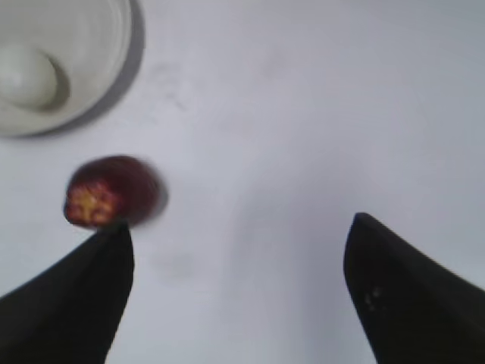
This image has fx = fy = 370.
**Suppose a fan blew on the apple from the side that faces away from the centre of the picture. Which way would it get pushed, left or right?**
right

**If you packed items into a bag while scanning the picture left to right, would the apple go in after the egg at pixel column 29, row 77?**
yes

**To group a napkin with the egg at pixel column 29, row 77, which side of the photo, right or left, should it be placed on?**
left

